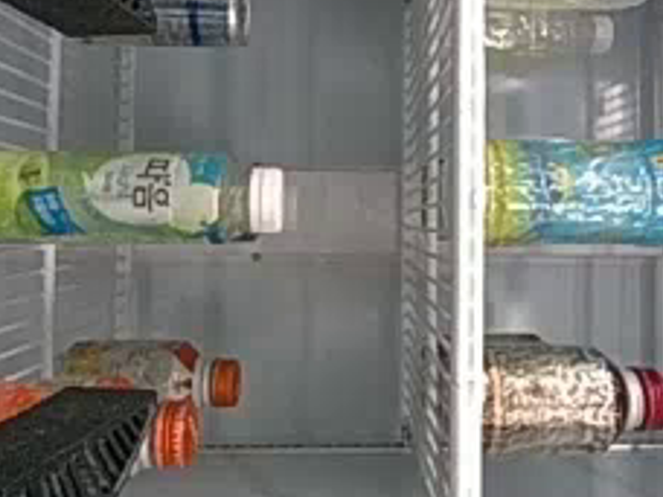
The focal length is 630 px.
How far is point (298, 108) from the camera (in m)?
0.659
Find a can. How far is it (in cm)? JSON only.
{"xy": [205, 21], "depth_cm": 48.0}
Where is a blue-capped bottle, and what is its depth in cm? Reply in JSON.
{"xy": [647, 193], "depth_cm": 36.1}
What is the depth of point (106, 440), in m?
0.148
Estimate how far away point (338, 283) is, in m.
0.652
